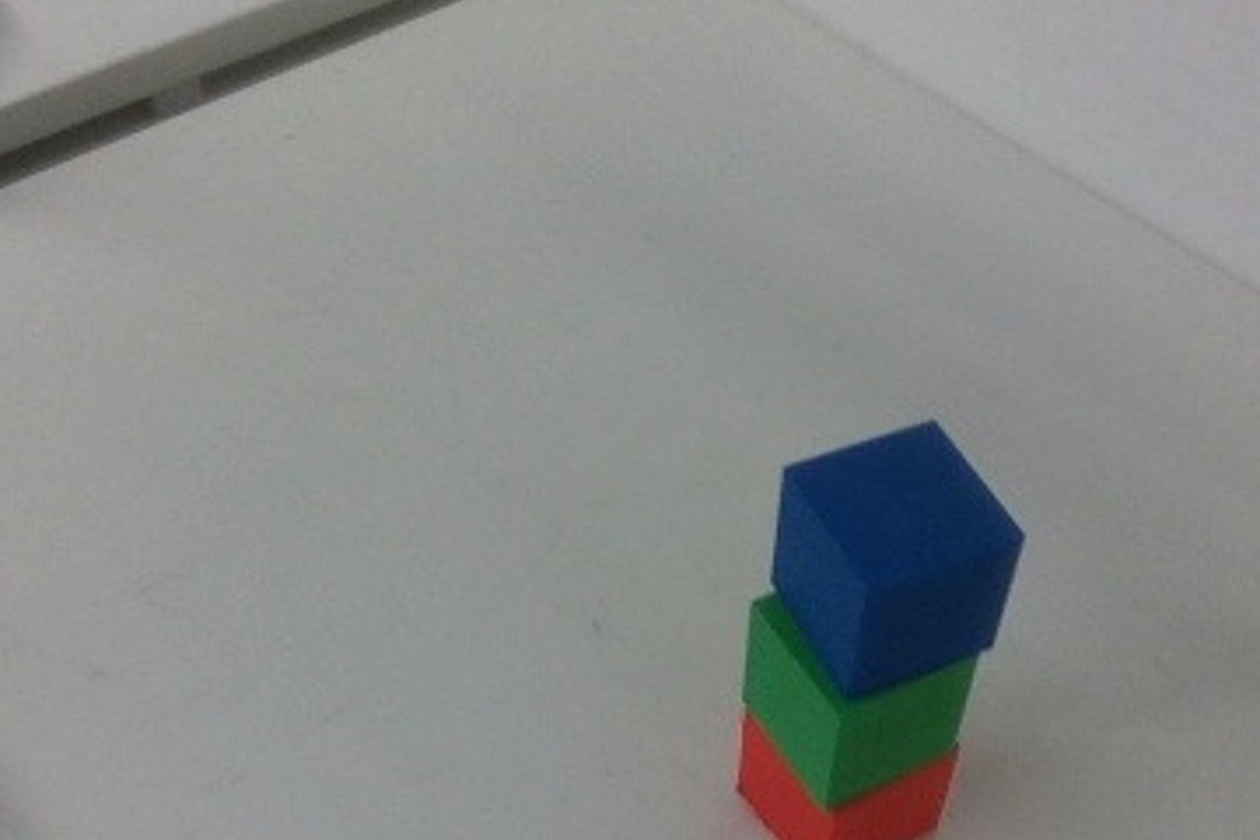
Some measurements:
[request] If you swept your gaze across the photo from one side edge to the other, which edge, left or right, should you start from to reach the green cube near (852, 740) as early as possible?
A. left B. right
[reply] B. right
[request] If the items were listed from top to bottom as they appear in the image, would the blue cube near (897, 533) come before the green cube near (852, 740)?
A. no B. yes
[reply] B. yes
